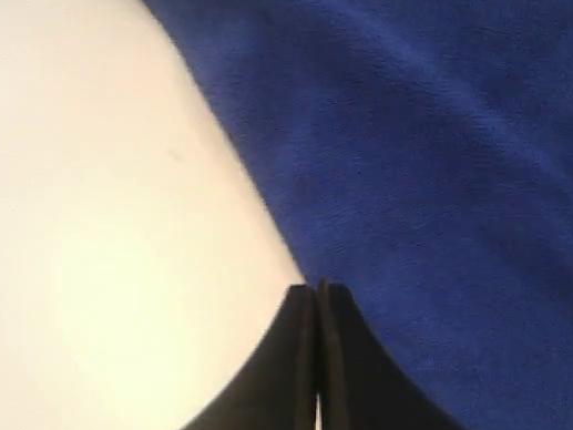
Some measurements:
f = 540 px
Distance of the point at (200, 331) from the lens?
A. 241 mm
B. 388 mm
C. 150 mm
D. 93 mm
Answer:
A. 241 mm
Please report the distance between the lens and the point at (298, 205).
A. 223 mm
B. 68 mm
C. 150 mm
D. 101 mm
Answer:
A. 223 mm
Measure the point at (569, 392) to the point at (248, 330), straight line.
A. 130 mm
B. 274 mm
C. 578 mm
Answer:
A. 130 mm
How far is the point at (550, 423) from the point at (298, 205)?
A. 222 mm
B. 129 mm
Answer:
B. 129 mm
